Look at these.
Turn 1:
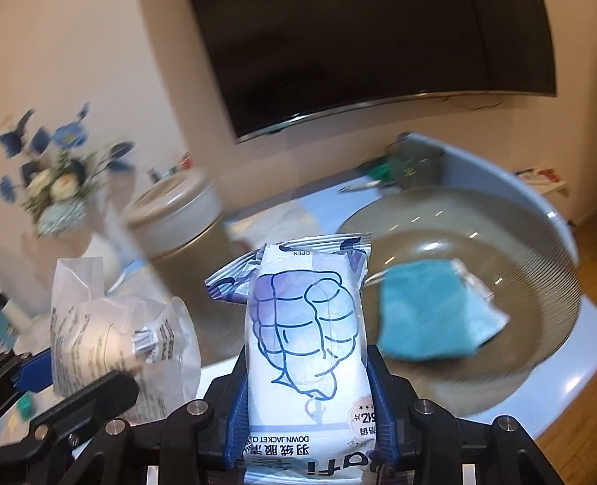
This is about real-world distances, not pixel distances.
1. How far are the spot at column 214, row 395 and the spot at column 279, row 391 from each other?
2.0 centimeters
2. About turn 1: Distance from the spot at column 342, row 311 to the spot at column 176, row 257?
12.3 centimeters
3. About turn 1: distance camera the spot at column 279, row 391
7.8 centimeters
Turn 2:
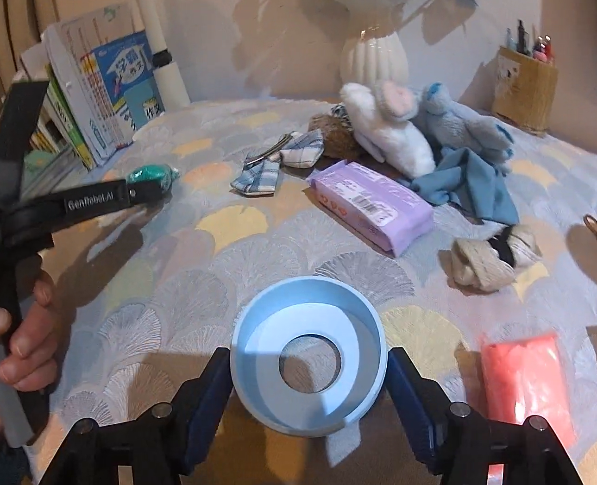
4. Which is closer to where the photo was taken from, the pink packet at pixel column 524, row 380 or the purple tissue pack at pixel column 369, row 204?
the pink packet
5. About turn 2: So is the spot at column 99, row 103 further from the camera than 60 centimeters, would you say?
no
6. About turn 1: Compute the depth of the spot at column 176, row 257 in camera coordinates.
17.3 centimeters
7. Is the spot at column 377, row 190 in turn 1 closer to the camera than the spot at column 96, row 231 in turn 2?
no
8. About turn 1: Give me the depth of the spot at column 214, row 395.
7.5 centimeters
